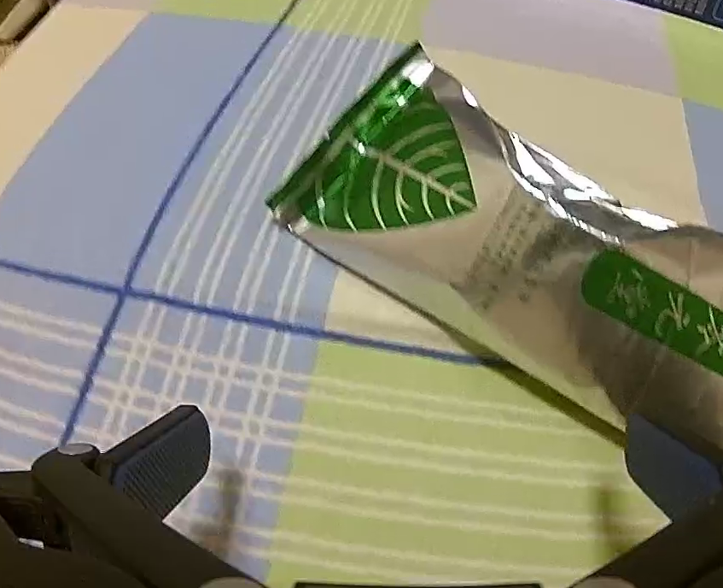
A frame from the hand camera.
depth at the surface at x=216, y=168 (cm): 24.5
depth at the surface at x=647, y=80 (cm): 30.0
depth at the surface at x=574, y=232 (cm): 18.0
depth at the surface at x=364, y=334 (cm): 20.8
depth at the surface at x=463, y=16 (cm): 32.2
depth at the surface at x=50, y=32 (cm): 29.9
